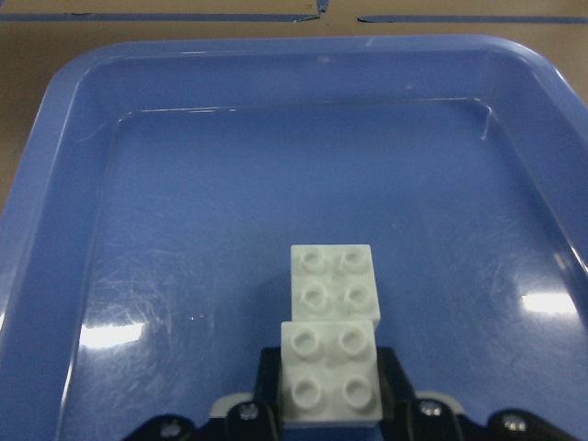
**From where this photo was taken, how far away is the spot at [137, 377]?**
I'd estimate 15.5 centimetres.

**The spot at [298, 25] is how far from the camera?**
Roughly 30.7 centimetres.

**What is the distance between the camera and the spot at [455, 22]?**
Its depth is about 31.9 centimetres.

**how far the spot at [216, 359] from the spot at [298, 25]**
Around 24.4 centimetres.

